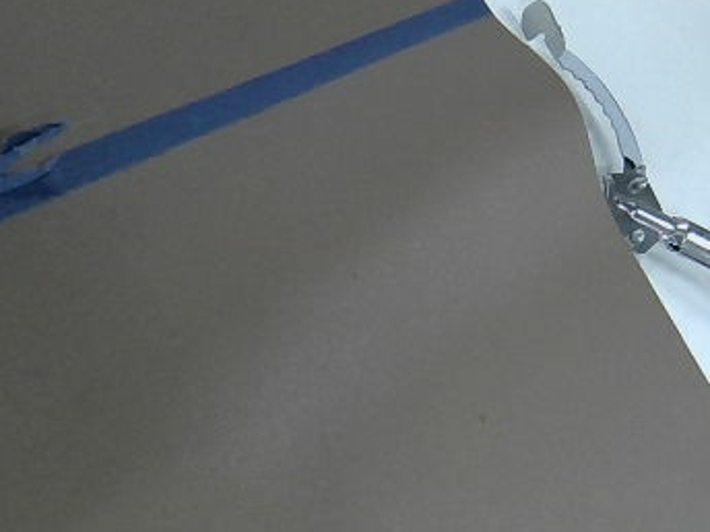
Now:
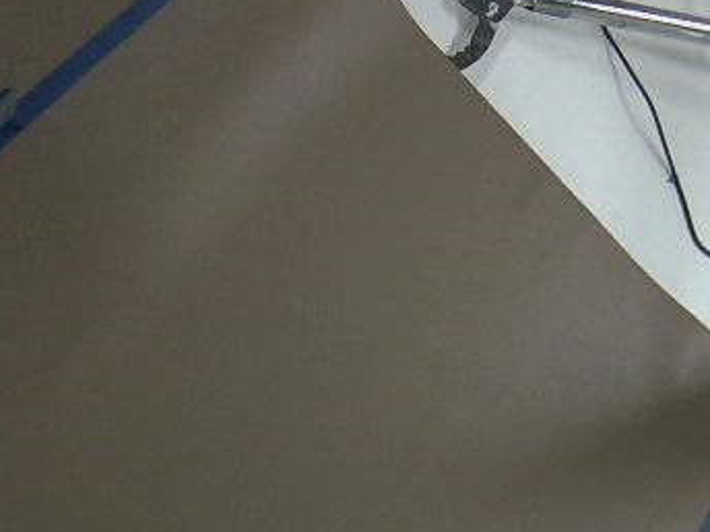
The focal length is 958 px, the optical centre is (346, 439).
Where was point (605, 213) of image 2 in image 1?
out of view
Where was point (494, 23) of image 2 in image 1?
[636, 254]
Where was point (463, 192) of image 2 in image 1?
[646, 450]
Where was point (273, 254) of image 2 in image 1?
[392, 482]
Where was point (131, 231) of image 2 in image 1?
[189, 397]
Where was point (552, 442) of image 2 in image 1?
out of view
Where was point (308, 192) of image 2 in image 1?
[454, 401]
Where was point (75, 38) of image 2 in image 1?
[175, 91]
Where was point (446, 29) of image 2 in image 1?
hidden
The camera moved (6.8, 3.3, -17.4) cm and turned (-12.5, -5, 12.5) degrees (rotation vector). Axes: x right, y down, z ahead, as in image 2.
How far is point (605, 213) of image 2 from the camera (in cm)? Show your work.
In image 1: out of view, so can't triangulate
Depth ≈ 69.7 cm
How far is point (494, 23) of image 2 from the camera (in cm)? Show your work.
In image 1: (636, 254)
Lens distortion: small
With the camera's turn undone = (636, 254) rotated by (12.5, 5, -12.5) degrees = (680, -61)
Shift in x = 680 - 494 = 186 px
Pixels from centre = 680 - 346 = 334 px
Depth = (focal length · move right - pixels from centre · move ahead) / shift = (958 · 6.8 - 334 · (-17.4)) / 186 = (6514.4 - (-5811.6)) / 186 = 12326 / 186 = 66.3 cm
